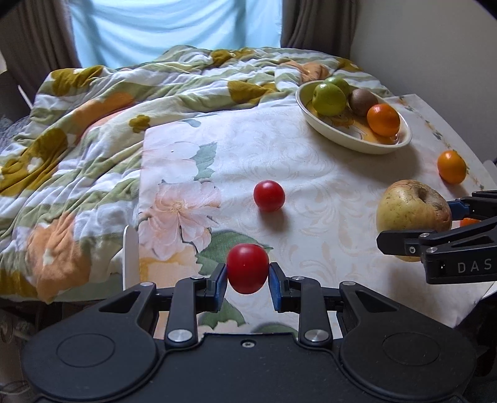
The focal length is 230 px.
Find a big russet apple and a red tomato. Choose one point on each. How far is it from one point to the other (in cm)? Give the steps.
Big russet apple: pixel (409, 205), depth ~ 13.9 cm
Red tomato: pixel (247, 262), depth ~ 13.5 cm
Offset across the image ~ 12.3 cm
Depth offset = 13.9 - 13.5 = 0.4 cm
Straight-line distance = sqrt(offset across the image**2 + depth offset**2) = sqrt(12.3**2 + 0.4**2) = 12.3 cm
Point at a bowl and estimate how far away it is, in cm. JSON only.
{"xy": [354, 126], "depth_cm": 31.5}
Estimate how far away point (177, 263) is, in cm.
20.0
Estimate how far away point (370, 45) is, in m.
0.90
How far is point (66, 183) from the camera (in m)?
0.51
